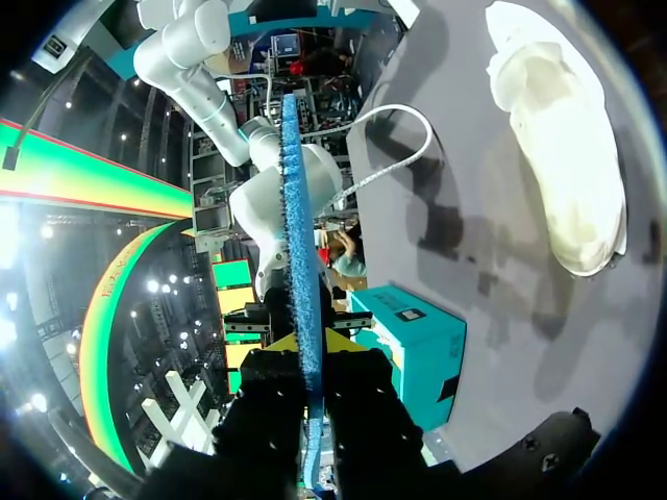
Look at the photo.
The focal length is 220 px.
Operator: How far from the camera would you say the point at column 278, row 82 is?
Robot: 202.0 cm
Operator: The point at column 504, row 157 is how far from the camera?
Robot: 20.3 cm
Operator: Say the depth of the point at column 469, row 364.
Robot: 31.6 cm
